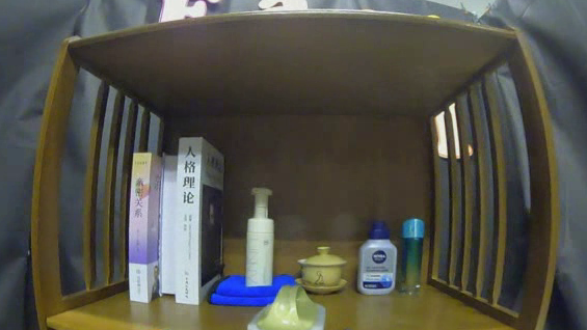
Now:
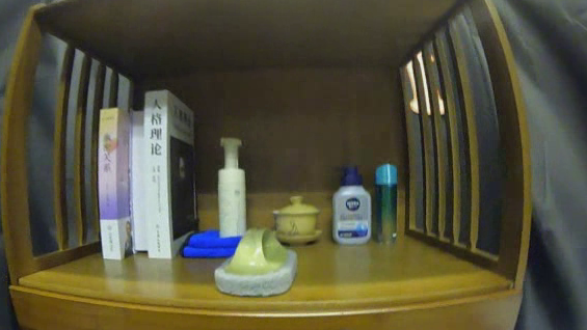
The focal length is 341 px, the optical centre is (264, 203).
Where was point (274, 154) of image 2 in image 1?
[303, 201]
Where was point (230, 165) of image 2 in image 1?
[259, 214]
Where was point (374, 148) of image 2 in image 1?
[402, 199]
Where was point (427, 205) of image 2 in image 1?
[451, 257]
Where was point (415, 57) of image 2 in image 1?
[447, 109]
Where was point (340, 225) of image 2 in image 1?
[365, 277]
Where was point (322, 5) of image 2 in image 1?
[360, 57]
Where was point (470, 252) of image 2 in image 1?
[491, 307]
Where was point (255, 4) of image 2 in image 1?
[293, 54]
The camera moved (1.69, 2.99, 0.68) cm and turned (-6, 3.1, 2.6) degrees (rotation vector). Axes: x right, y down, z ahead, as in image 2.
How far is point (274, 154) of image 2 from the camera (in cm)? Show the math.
Match in image 1: (303, 201)
Lens distortion: too large to triangulate
Depth ≈ 61.2 cm
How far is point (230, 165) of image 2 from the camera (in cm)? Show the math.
Match in image 1: (259, 214)
Lens distortion: too large to triangulate
Depth ≈ 52.7 cm
